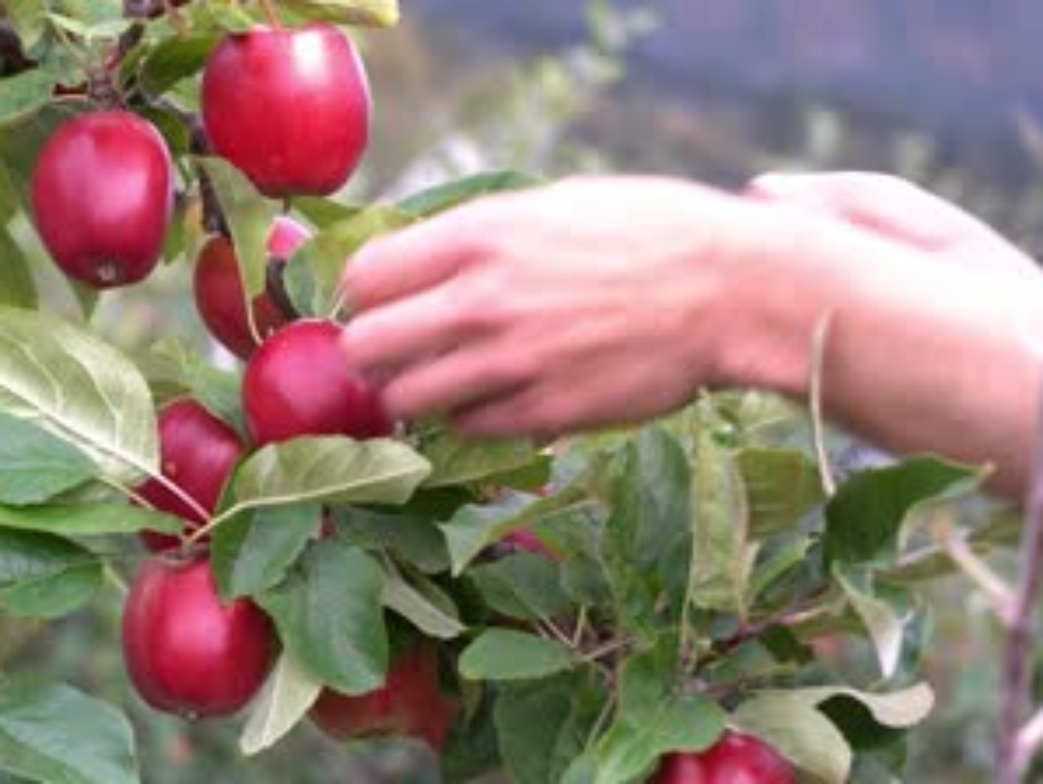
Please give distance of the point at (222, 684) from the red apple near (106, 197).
0.23 m

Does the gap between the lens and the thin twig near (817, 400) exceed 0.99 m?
yes

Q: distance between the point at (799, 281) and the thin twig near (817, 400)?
0.04 m

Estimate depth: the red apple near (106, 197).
1.62 m

